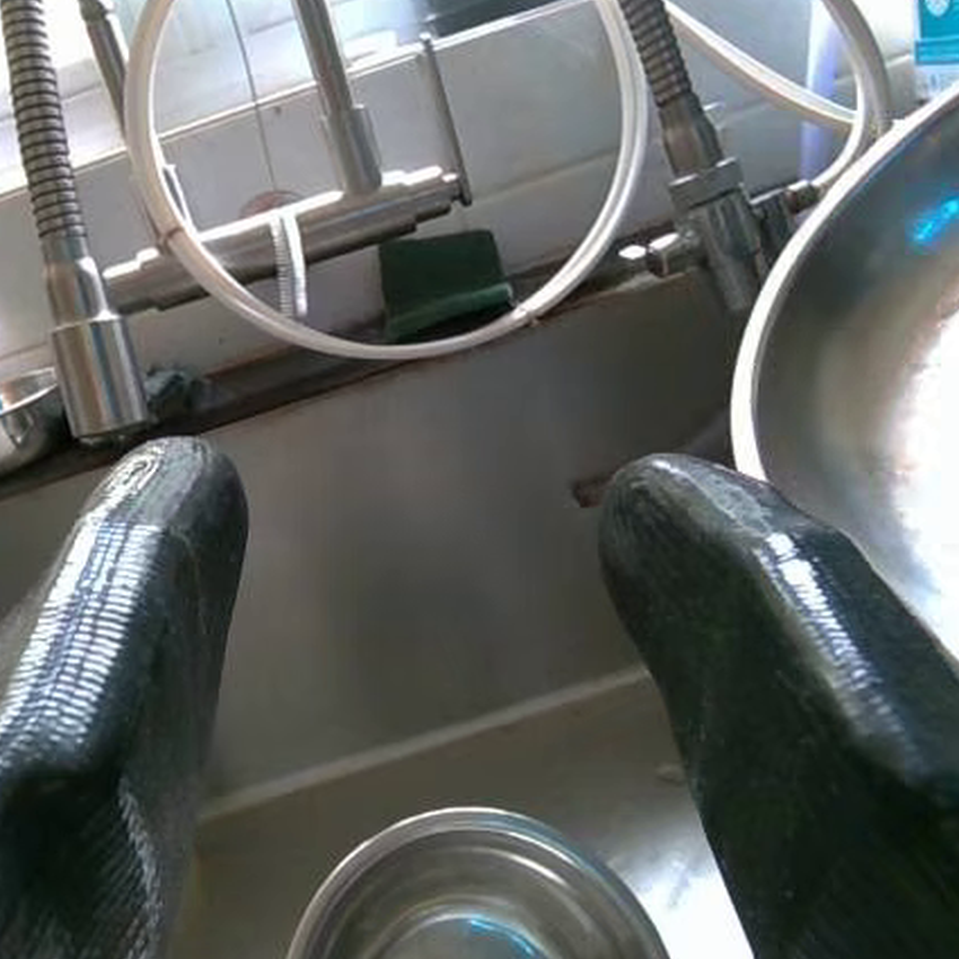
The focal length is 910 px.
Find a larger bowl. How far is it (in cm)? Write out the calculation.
Position in the image: (465, 896)
Edge pixels: (317, 891), (632, 891)
Span in the image = 632 - 317 = 315 px
Physical span: about 12.5 cm
Distance from the camera = focal length * physical span / span in the image = 910 * 12.5 / 315 = 36.1 cm
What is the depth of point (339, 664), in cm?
49.7
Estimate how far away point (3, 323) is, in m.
0.478
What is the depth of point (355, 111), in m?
0.428
